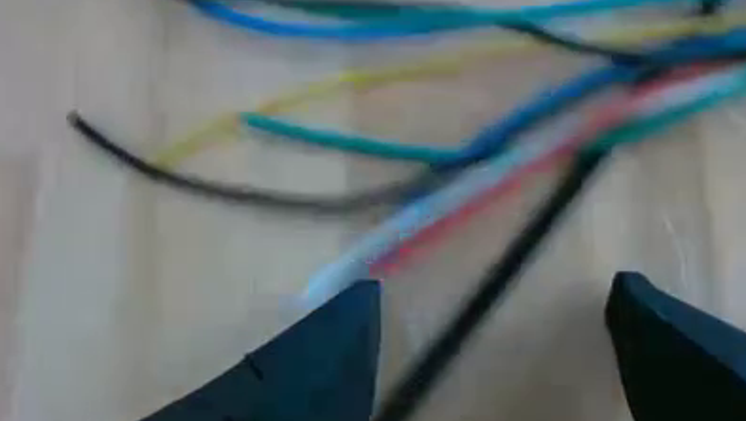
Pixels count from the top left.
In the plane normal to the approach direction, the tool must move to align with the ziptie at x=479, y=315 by 8 millimeters left and 2 millimeters down.
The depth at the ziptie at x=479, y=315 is 114 millimeters.
